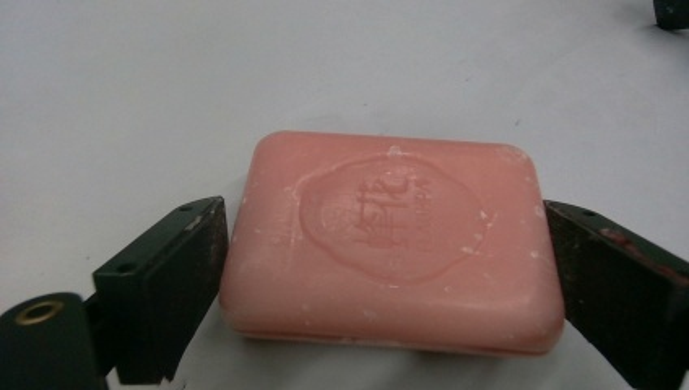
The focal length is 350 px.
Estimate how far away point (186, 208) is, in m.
0.083
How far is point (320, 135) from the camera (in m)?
0.086
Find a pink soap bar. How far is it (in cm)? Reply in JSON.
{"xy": [390, 249], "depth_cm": 7.1}
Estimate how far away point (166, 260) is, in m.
0.063
